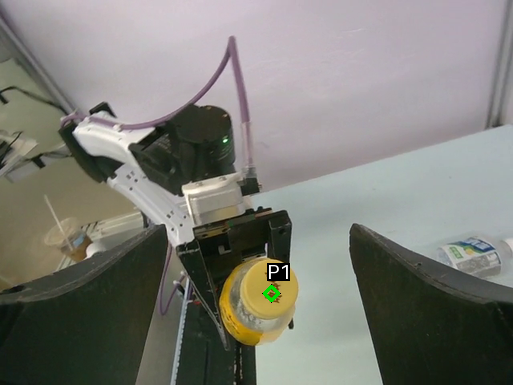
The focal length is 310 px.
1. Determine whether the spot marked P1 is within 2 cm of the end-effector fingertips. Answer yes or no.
No.
